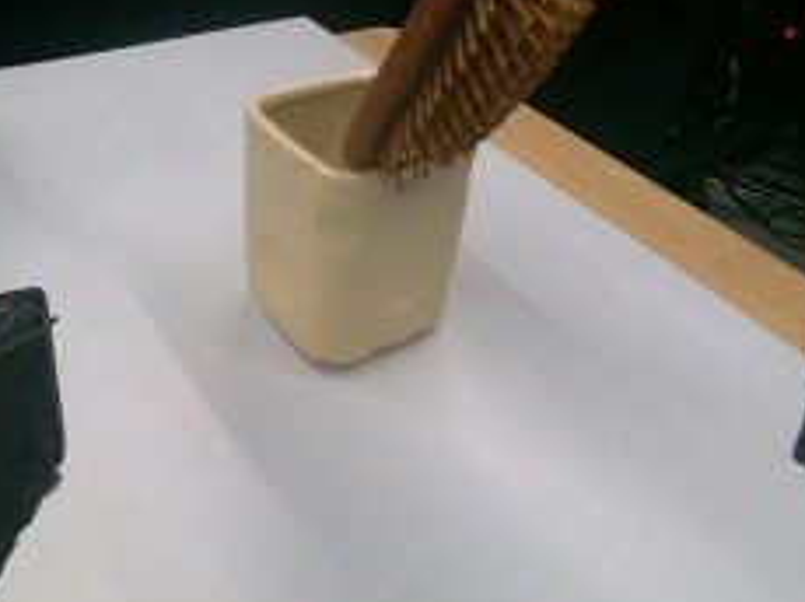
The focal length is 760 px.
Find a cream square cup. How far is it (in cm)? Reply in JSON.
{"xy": [351, 229], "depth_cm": 30.4}
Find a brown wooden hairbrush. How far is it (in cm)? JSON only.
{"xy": [498, 8], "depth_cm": 22.1}
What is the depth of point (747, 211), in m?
1.801
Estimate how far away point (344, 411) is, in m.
0.341
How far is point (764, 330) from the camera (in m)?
0.409
